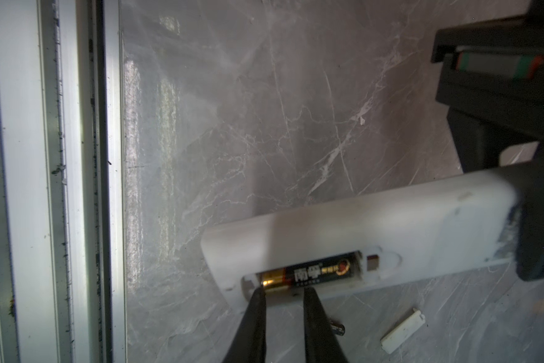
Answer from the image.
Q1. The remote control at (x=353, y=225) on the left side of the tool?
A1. No

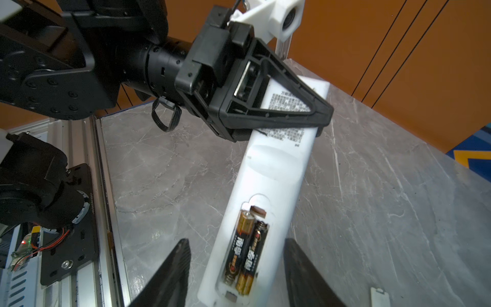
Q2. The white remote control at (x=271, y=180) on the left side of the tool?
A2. No

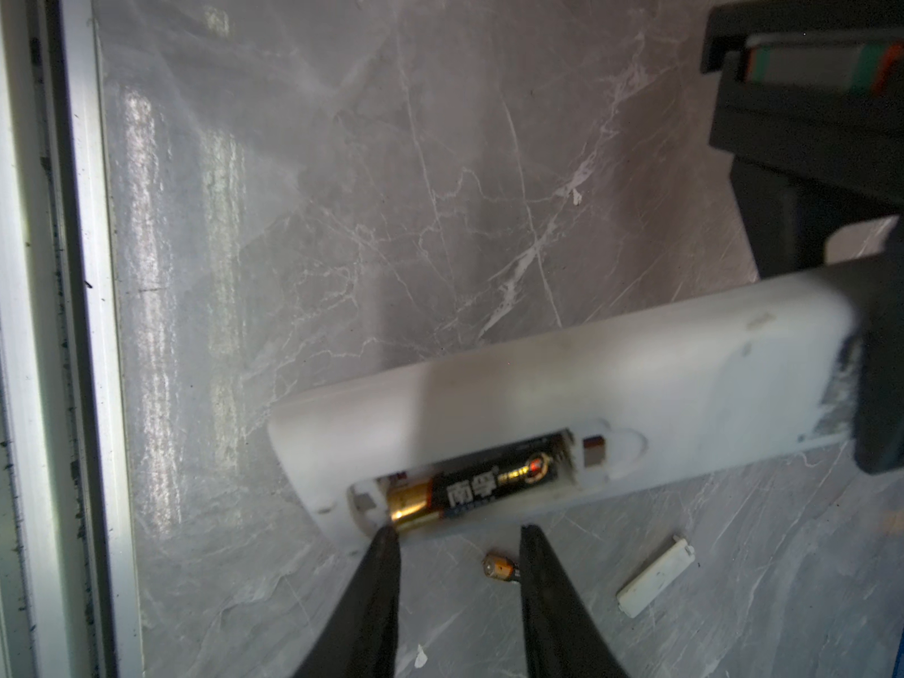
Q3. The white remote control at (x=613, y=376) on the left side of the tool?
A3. No

